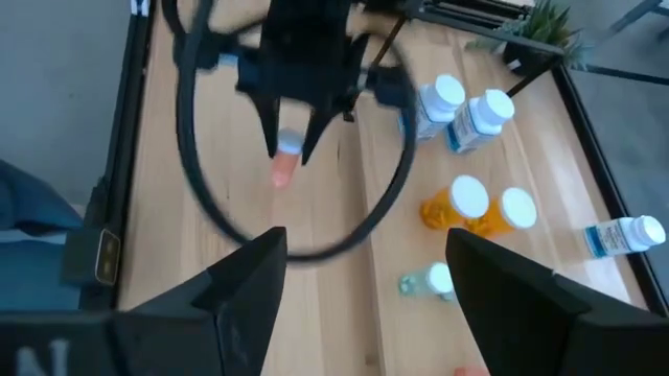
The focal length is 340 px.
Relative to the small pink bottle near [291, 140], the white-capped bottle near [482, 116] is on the right in the image.
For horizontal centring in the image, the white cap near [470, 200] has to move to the left.
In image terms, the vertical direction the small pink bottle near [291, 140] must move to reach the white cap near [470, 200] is down.
